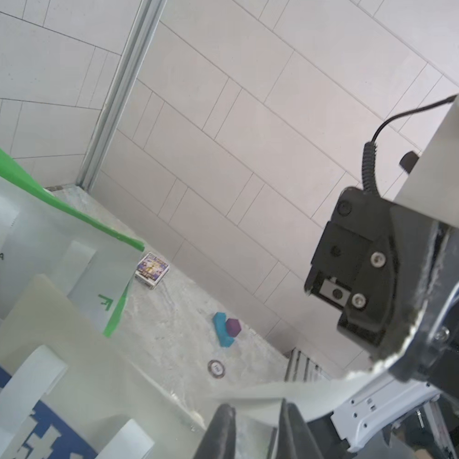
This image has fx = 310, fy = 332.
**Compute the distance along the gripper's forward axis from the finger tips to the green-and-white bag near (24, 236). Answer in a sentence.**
The fingertips would come level with the green-and-white bag near (24, 236) after a forward move of 24.0 centimetres.

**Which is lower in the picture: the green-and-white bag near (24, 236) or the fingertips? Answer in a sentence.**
The fingertips are lower in the picture.

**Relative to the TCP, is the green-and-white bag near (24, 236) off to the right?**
No.

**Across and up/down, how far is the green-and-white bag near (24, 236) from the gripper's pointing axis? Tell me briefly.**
Go 25.7 centimetres to the left and 6.4 centimetres down.

